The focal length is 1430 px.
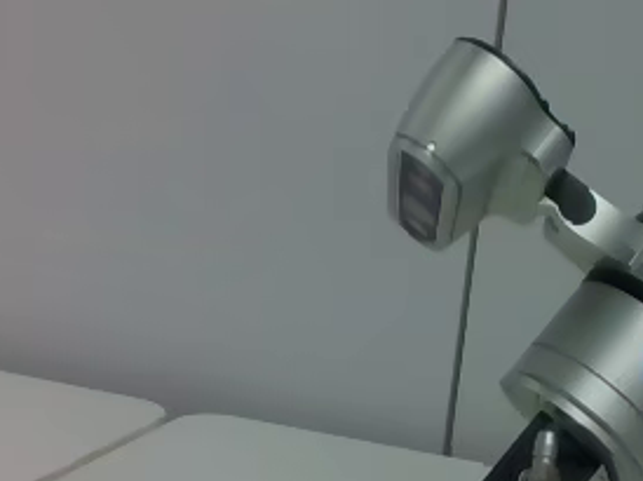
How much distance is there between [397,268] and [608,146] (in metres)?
0.14

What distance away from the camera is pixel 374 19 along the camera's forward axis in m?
0.82

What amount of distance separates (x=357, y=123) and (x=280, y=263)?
0.316ft

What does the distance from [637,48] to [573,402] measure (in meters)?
0.40

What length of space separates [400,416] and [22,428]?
0.21m

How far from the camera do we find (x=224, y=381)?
2.868 feet

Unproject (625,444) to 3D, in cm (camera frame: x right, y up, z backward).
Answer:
(9.0, -6.0, -41.4)

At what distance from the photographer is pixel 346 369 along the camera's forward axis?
850 millimetres

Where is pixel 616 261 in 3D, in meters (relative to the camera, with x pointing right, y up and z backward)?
(0.093, -0.006, -0.447)

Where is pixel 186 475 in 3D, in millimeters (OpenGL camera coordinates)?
(-70, -122, -746)

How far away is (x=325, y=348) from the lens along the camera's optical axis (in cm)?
85.2

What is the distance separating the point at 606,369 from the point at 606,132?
384 millimetres

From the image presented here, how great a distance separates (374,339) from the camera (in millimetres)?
842

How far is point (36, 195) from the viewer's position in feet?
2.93

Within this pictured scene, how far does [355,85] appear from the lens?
0.82m

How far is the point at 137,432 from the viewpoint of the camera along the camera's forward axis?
808mm

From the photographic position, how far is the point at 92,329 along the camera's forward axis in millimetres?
895

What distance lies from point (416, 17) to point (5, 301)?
1.023 ft
